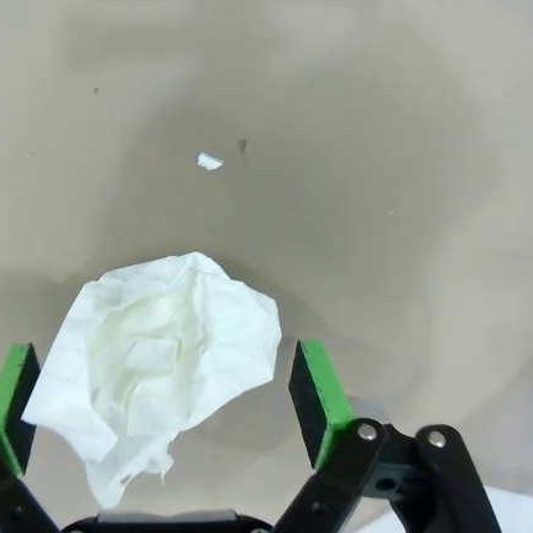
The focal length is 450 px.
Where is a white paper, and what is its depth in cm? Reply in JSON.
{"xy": [162, 340], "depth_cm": 11.6}
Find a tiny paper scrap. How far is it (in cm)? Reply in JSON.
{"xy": [207, 161], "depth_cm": 12.4}
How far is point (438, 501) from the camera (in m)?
0.073
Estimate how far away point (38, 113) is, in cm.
11.8
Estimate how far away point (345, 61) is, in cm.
10.9
